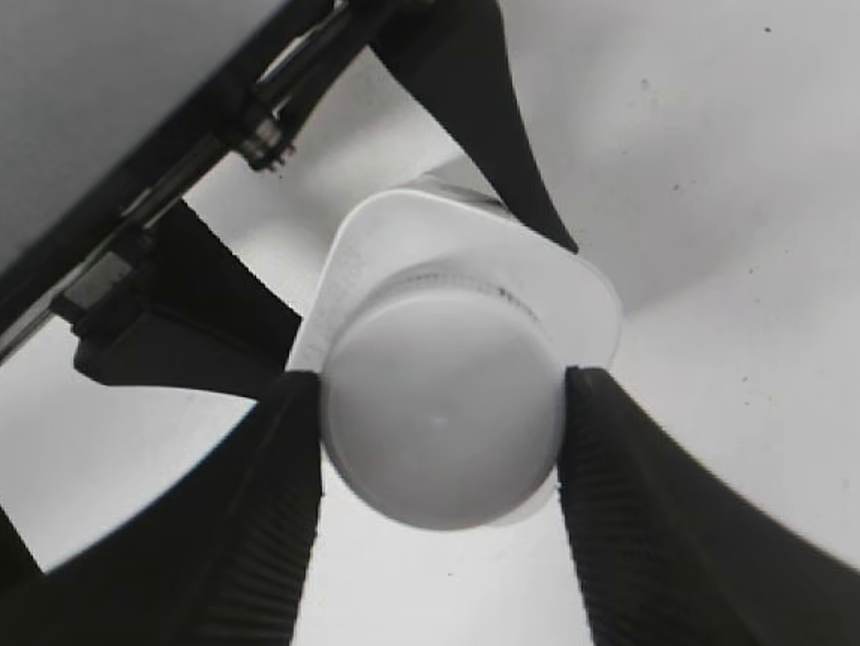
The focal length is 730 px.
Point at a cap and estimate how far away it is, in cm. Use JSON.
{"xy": [439, 417], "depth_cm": 11.5}
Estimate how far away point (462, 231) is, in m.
0.138
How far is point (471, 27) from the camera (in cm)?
13.1
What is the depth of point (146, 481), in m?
0.248
